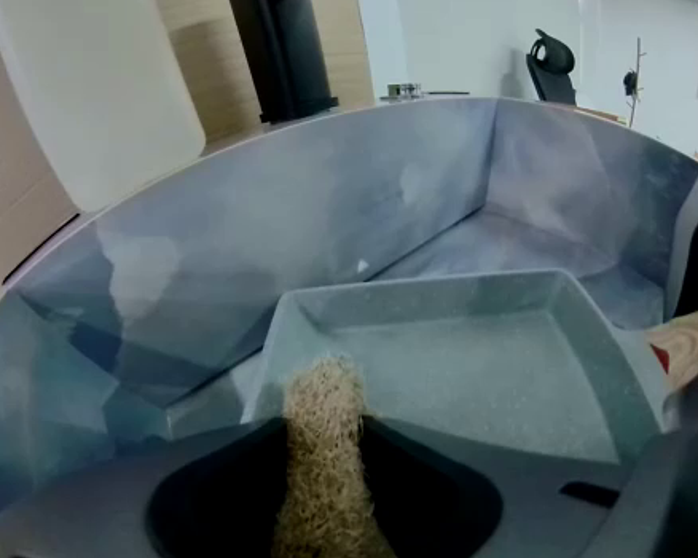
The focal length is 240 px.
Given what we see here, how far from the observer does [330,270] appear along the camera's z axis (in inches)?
6.96

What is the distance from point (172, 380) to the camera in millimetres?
127

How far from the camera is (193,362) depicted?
13.4 cm

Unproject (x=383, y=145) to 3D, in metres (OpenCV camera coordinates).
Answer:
(0.024, -0.090, 0.155)

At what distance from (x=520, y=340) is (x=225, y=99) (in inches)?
12.39

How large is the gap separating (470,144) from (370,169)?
13.8 cm

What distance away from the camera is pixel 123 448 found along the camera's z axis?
0.236 feet

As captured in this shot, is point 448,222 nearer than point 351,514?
No

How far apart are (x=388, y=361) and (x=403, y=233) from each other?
0.379 feet

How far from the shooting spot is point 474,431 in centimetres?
10.9

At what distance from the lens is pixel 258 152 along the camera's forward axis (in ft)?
0.354

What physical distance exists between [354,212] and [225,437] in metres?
0.150

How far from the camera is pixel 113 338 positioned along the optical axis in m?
0.092

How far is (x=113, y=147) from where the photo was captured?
0.065m

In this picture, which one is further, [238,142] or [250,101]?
[250,101]

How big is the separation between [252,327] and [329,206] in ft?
0.315

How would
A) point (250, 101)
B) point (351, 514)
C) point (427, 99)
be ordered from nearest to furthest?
point (351, 514) < point (427, 99) < point (250, 101)

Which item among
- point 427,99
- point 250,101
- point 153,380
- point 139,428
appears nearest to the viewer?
point 139,428

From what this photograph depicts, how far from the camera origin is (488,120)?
0.220m

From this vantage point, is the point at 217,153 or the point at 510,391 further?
the point at 510,391

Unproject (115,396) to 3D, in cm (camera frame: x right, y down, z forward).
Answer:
(-13.3, 6.6, 9.0)

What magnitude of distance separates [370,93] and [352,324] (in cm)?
29.1

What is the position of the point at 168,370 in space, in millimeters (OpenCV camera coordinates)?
(-117, 59, 123)
